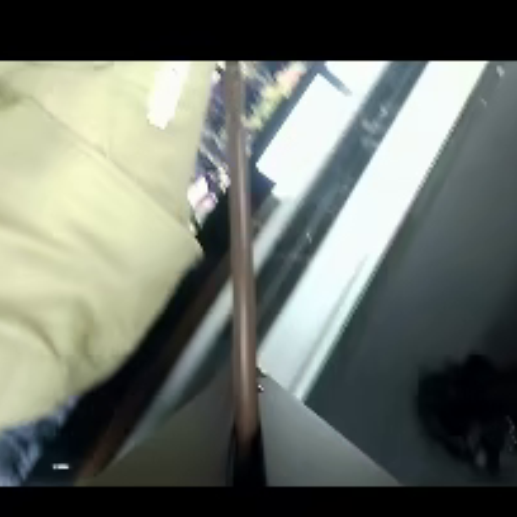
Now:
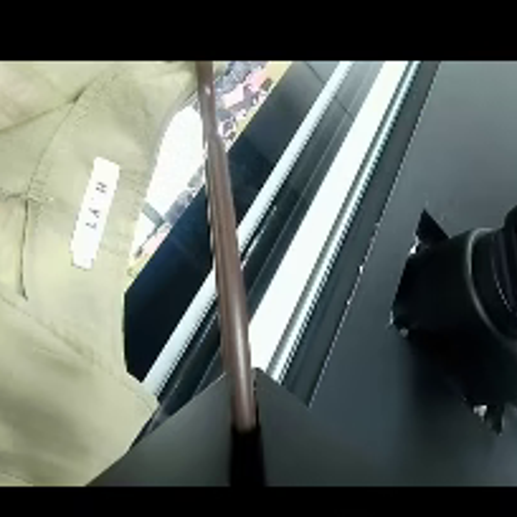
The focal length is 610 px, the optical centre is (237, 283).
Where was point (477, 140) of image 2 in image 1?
out of view
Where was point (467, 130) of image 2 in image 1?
out of view
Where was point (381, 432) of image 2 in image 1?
out of view
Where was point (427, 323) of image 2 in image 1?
out of view
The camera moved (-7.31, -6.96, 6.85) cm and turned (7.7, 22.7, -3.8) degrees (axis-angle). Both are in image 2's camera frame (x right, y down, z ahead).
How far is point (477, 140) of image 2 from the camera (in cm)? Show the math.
Match in image 1: out of view, so can't triangulate
Depth ~ 57.1 cm
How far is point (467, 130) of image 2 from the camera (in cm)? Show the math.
Match in image 1: out of view, so can't triangulate
Depth ~ 56.5 cm
